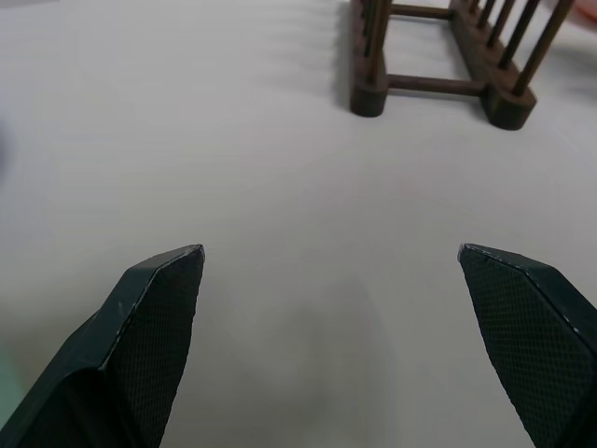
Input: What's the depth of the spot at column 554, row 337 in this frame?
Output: About 6 cm.
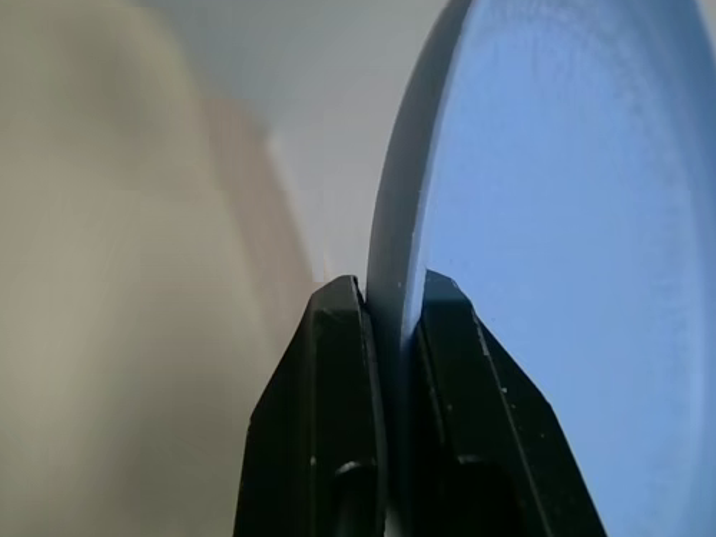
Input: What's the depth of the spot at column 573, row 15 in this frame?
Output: About 16 cm.
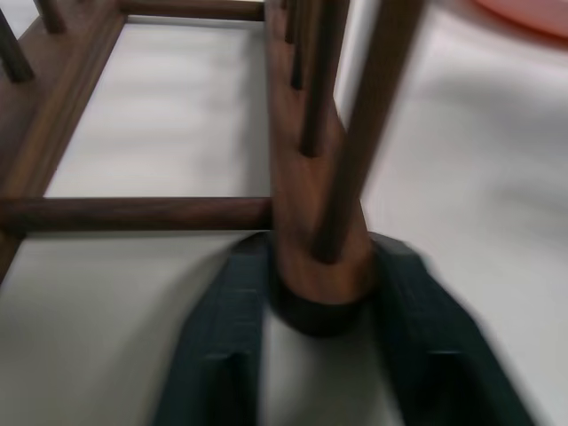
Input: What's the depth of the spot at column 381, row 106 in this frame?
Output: About 6 cm.
